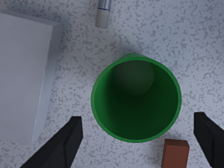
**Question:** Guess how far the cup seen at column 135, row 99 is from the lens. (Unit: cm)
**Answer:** 29.5 cm

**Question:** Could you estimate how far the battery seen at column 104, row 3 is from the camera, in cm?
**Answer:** 26.8 cm

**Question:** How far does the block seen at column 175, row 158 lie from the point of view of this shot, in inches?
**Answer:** 12.3 in

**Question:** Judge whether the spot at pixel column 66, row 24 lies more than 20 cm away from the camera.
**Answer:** Yes

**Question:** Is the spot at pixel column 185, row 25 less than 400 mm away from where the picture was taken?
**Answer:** Yes

